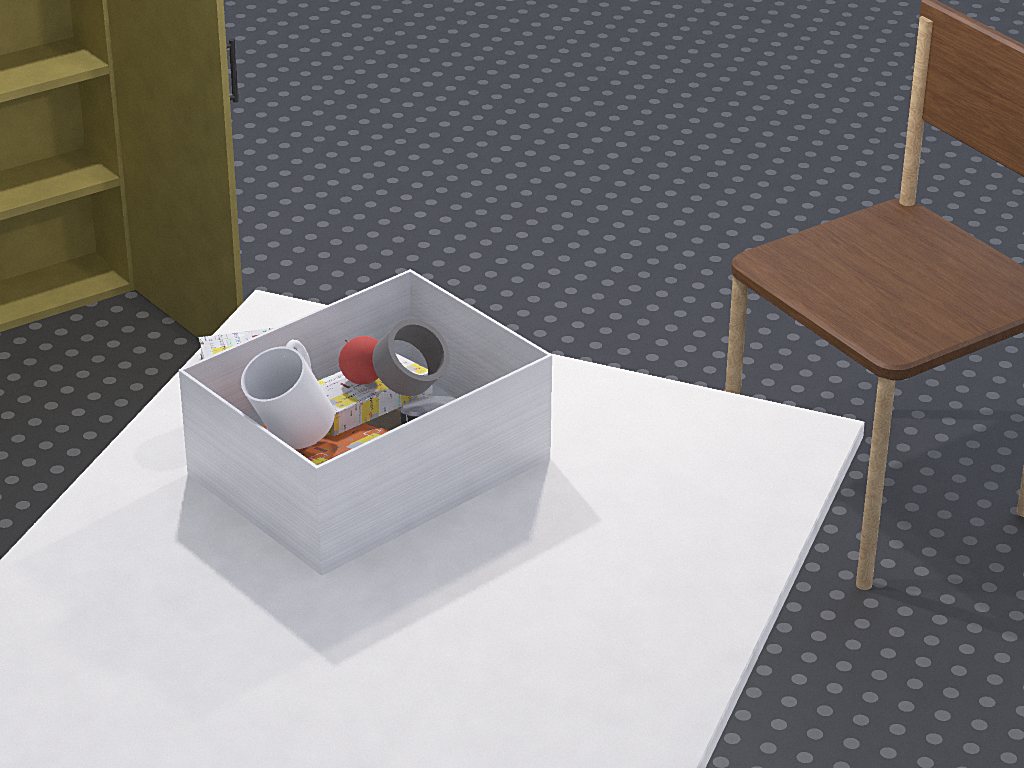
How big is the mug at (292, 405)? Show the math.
True span: about 13.6 cm
Edge pixels: (265, 351), (311, 444)
Span in pixels = sqrt((311 - 265)^2 + (444 - 351)^2) = 104 px
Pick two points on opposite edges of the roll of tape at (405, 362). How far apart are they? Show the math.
True span: about 10.5 cm
Edge pixels: (384, 384), (437, 331)
Span in pixels = sqrt((437 - 384)^2 + (384 - 331)^2) = 75 px
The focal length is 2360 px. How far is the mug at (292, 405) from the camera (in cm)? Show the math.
Depth = focal length * true span / span in pixels = 2360 * 13.6 / 104 = 308.6 cm
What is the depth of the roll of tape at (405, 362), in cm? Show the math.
Depth = focal length * true span / span in pixels = 2360 * 10.5 / 75 = 330.4 cm
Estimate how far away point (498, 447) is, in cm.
317.8
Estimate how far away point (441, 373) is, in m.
3.159
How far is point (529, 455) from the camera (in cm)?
323.2
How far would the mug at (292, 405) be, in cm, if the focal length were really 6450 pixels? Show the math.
Depth = focal length * true span / span in pixels = 6450 * 13.6 / 104 = 843.5 cm
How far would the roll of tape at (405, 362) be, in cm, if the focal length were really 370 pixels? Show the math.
Depth = focal length * true span / span in pixels = 370 * 10.5 / 75 = 51.8 cm
